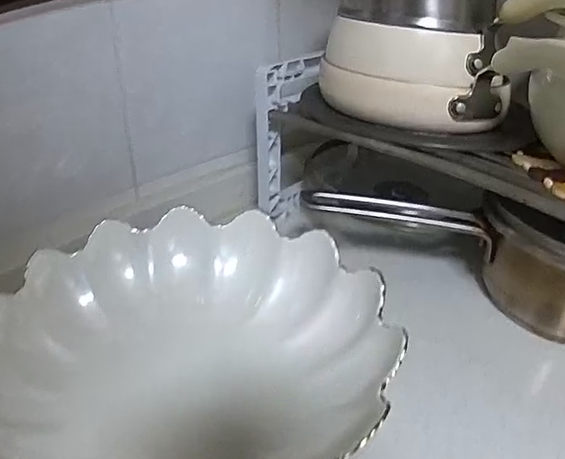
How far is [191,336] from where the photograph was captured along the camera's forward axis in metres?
0.374

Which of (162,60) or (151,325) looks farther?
(162,60)

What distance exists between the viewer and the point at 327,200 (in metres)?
0.431

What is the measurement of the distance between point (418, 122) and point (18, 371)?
348 millimetres

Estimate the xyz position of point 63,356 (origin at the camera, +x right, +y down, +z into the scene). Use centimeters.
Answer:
(-16.1, 8.8, 34.4)

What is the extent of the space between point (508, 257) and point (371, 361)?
0.549ft

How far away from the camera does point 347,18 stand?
1.368 ft

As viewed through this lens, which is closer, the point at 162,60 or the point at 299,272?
the point at 299,272

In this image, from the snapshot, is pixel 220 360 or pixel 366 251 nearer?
pixel 220 360

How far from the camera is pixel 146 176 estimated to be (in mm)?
485

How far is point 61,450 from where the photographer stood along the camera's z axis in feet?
0.898

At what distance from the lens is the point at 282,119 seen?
1.516ft

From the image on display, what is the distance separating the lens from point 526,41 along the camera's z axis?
1.011ft

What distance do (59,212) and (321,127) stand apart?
241 millimetres

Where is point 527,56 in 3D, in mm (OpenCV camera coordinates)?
(165, -127, 312)

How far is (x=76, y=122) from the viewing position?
415 mm

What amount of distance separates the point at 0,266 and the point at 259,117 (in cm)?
26.7

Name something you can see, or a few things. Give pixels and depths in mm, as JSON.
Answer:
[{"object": "steel pot", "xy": [559, 281], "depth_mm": 352}, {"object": "corner rack", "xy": [501, 164], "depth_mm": 369}]
